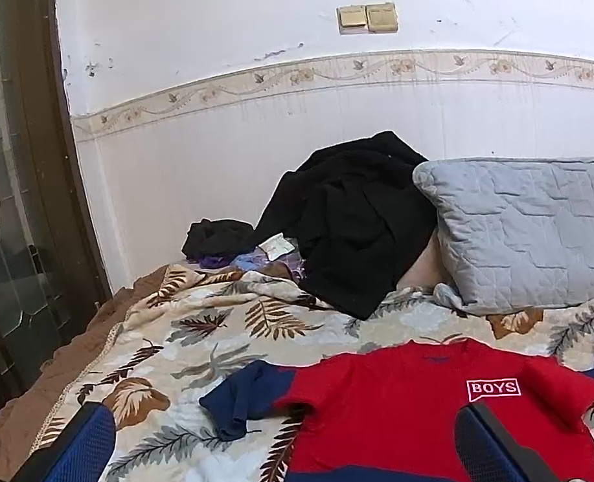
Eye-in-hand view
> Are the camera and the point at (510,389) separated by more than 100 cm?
No
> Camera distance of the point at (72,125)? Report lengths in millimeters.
It's 1207 mm away.
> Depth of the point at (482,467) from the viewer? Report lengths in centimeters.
Close to 8.5 cm.
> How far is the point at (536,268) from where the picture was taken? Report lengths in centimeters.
Depth: 69.4 cm.
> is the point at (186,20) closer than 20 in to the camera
No
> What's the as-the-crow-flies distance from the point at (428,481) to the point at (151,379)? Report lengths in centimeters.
roughly 48.1 cm
